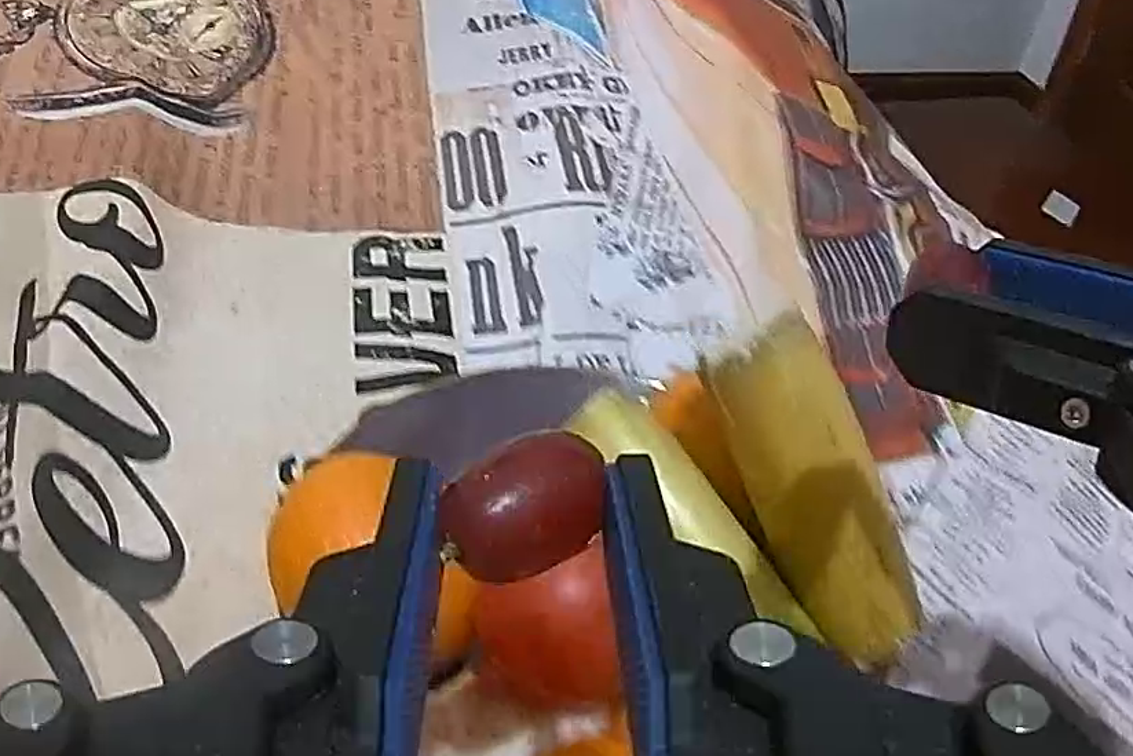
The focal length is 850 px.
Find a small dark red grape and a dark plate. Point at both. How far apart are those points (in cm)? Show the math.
Small dark red grape: pixel (523, 507), depth ≈ 11.1 cm
Dark plate: pixel (467, 417), depth ≈ 29.7 cm
Difference in the image plane ≈ 3.0 cm
Depth difference = 29.7 - 11.1 = 18.6 cm
Straight-line distance = √(difference in the image plane² + depth difference²) = √(3.0² + 18.6²) = 18.8 cm
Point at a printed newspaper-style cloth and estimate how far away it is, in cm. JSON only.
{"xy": [87, 343], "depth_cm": 27.9}
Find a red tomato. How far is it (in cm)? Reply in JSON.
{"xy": [556, 625], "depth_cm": 18.5}
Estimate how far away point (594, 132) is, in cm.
43.6
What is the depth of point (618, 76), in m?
0.470
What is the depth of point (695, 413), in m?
0.261
